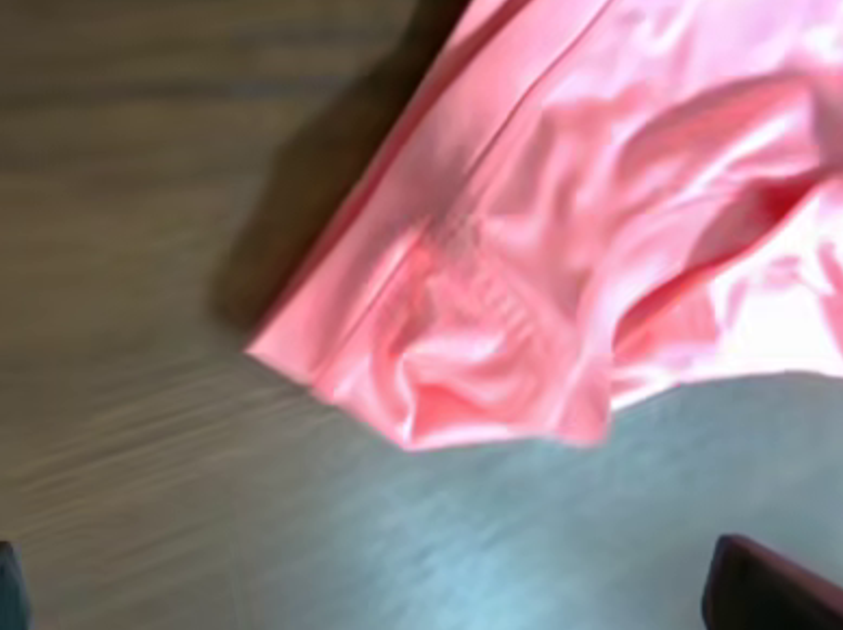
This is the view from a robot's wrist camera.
Question: Aligning with the pink cloth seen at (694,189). Lateral correction? Vertical correction (meters)?
Answer: Right: 0.097 m and up: 0.017 m

Question: Estimate the camera's range to the pink cloth. [meters]
Answer: 0.210 m

